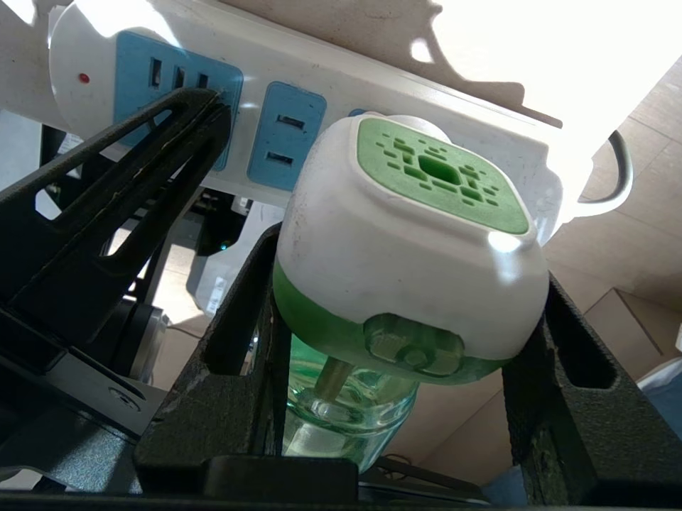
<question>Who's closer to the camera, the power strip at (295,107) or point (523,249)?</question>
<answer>Point (523,249), I think.</answer>
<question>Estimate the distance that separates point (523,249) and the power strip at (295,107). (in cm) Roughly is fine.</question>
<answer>Close to 9 cm.</answer>
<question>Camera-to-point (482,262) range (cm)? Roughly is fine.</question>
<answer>8 cm or so.</answer>
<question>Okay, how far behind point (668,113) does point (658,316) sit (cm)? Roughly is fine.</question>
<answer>I'd say 34 cm.</answer>
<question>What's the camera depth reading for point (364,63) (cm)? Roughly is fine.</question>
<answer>I'd say 15 cm.</answer>
